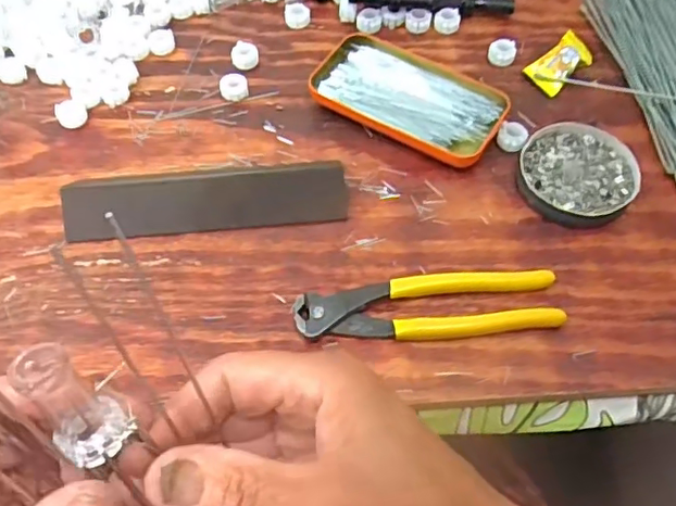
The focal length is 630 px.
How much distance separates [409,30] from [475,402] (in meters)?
0.325

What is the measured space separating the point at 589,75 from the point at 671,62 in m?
0.061

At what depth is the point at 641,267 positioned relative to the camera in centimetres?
42.6

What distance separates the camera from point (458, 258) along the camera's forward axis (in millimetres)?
429

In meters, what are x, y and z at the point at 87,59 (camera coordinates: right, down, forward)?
(-0.207, -0.160, 0.520)

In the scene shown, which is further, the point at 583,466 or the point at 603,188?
the point at 583,466

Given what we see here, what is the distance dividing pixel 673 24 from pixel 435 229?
0.923 feet

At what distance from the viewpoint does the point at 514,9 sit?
55.9 cm

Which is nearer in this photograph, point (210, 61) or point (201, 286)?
point (201, 286)

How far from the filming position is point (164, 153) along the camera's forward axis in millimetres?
479

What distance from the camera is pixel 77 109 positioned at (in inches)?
19.54

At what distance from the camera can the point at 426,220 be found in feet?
1.467

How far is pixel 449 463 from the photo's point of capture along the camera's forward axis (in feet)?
0.735

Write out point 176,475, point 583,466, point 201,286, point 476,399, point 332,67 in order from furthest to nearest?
point 583,466, point 332,67, point 201,286, point 476,399, point 176,475

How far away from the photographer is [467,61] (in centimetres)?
52.4

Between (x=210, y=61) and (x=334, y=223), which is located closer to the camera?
(x=334, y=223)

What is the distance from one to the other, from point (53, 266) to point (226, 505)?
0.948ft

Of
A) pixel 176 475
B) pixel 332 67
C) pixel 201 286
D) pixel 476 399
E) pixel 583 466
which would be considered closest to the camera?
pixel 176 475

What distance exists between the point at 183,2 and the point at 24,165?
0.656ft

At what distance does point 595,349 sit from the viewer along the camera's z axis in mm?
394

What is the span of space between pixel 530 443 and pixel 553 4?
87.7cm

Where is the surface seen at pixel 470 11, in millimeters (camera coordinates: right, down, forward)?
(116, -213, 556)

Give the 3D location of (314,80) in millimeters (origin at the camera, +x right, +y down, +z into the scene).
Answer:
(-18, -134, 491)
